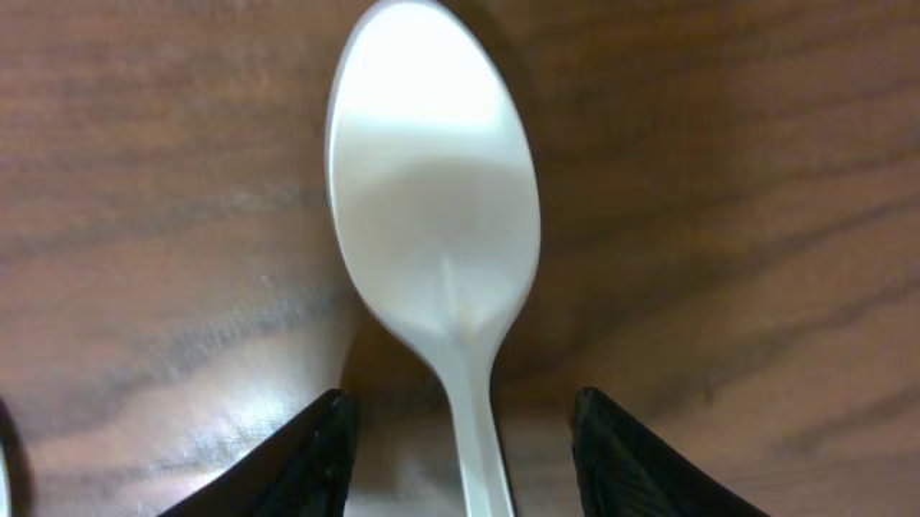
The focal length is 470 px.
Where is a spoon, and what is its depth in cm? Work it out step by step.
Pixel: (429, 164)
Edges: (350, 272), (538, 245)
Apparent size = sqrt((538 - 350)^2 + (272 - 245)^2) = 190 px
Real size ≈ 3.7 cm
Depth = focal length * real size / apparent size = 470 * 3.7 / 190 = 9.2 cm
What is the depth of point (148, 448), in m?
0.098
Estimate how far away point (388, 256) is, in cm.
8.8
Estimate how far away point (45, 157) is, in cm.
9.3
